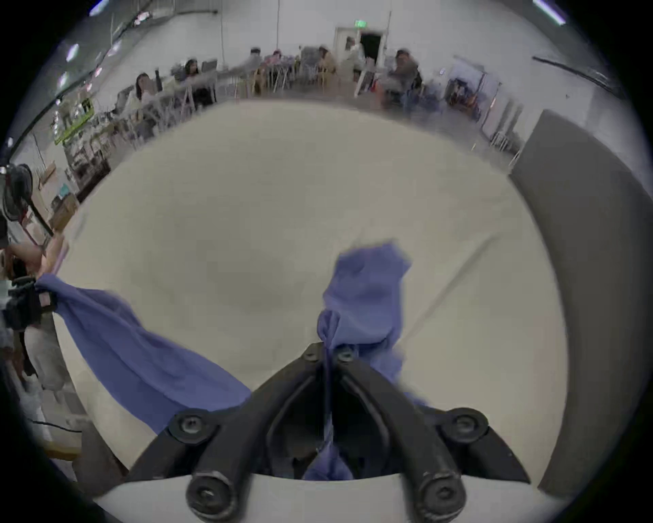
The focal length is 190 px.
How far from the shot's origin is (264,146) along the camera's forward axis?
1.659 feet

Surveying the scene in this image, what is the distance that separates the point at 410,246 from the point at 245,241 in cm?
29.2

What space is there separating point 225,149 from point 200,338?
0.559 metres

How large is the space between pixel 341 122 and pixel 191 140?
0.635m

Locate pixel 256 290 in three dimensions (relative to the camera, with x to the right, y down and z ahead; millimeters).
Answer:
(-102, 42, 268)

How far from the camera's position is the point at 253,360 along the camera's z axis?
8.50 inches

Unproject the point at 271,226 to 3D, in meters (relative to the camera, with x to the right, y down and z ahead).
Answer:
(-0.097, -0.062, 0.332)

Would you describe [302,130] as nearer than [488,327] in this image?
No

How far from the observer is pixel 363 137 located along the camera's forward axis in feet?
1.928

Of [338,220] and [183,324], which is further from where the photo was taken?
[338,220]

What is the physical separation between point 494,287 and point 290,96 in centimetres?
444.8

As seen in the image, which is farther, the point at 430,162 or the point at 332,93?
the point at 332,93

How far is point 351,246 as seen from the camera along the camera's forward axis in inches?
12.55

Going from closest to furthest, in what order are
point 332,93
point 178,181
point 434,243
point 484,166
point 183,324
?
point 183,324 → point 434,243 → point 178,181 → point 484,166 → point 332,93

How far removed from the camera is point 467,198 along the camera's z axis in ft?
1.470

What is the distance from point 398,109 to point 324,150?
4.043 m

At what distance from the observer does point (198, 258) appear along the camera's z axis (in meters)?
0.287

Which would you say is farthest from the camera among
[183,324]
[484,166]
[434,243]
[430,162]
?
[484,166]

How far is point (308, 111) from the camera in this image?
754 mm

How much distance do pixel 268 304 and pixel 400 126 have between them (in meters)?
0.963

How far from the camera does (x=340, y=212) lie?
361mm

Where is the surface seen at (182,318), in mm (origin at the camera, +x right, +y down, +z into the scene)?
(-218, 86, 232)

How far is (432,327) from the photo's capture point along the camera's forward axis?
9.95 inches
